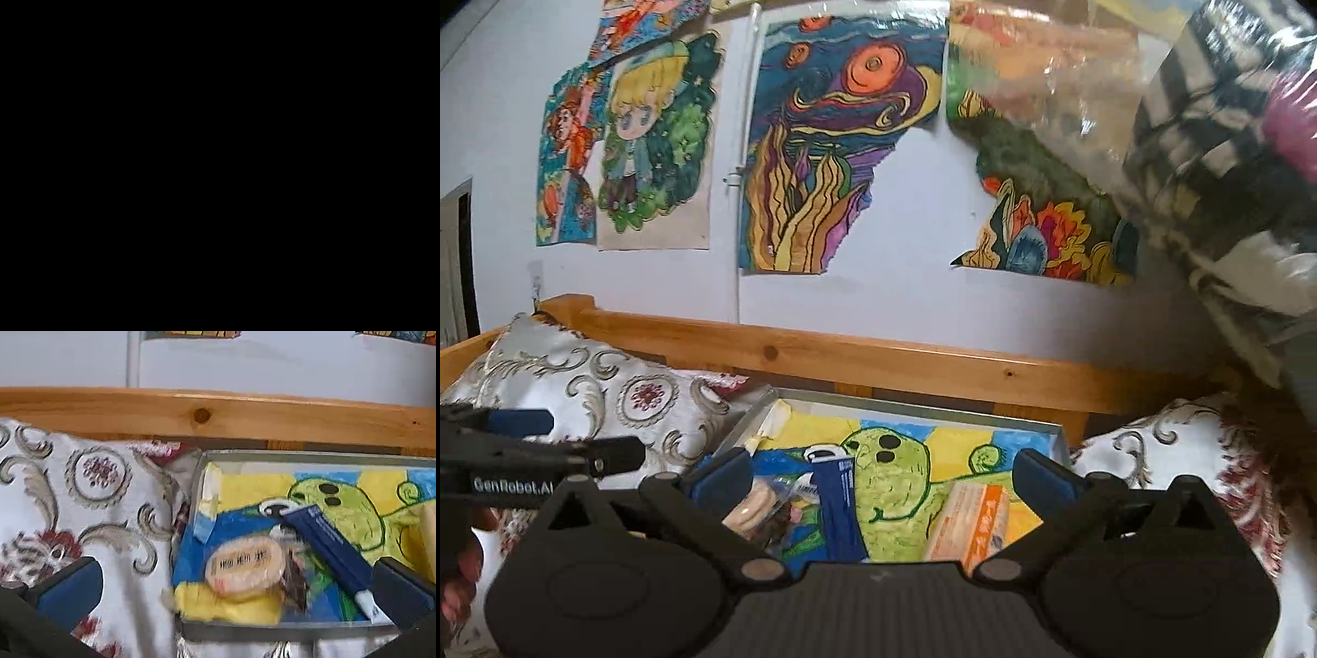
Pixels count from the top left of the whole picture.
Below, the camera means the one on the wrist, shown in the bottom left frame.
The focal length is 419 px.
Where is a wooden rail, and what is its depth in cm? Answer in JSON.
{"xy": [177, 410], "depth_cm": 49.7}
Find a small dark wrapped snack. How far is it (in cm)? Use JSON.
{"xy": [295, 578], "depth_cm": 36.4}
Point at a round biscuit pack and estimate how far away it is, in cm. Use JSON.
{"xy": [245, 569], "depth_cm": 36.1}
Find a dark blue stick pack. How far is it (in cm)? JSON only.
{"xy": [330, 556], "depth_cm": 40.0}
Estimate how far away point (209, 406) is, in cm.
49.9
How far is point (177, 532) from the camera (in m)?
0.40
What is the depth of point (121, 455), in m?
0.42
